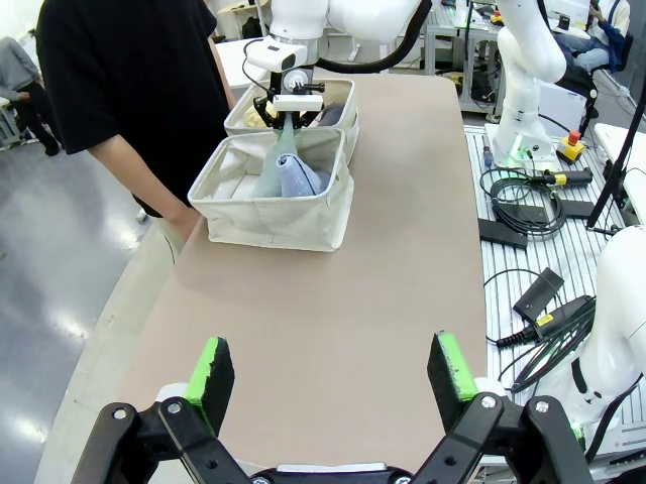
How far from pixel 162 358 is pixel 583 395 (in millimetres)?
694

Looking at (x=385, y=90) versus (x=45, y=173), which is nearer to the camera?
(x=385, y=90)

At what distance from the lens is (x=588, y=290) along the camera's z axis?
0.703 m

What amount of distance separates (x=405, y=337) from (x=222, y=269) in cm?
36.3

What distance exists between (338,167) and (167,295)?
1.335 feet

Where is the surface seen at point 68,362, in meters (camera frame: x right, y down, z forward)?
(-1.340, 0.620, 1.543)

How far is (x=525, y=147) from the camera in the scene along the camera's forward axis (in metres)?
0.968

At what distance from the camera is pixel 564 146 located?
0.982 m

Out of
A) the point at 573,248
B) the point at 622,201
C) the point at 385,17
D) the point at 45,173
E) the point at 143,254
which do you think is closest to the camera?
the point at 385,17

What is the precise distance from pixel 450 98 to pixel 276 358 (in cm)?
91.0

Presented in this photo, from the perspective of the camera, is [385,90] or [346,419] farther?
[385,90]

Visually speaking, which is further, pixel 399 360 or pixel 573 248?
pixel 573 248

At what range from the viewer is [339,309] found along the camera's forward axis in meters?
0.609

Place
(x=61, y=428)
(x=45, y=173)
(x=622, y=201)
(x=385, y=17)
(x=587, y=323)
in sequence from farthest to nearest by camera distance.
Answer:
(x=45, y=173) > (x=61, y=428) > (x=622, y=201) > (x=587, y=323) > (x=385, y=17)

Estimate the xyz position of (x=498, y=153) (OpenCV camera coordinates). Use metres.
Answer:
(0.553, -0.287, 1.025)

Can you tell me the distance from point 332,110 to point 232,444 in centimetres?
76.6

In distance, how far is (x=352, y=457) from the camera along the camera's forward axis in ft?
1.479

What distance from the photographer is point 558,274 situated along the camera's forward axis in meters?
0.748

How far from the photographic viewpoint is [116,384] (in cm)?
144.6

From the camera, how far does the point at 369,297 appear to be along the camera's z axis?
61.5 cm

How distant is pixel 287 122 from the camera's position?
2.136 ft

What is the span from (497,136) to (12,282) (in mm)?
3024

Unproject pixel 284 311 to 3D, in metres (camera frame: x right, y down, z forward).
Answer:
(-0.063, 0.112, 0.618)
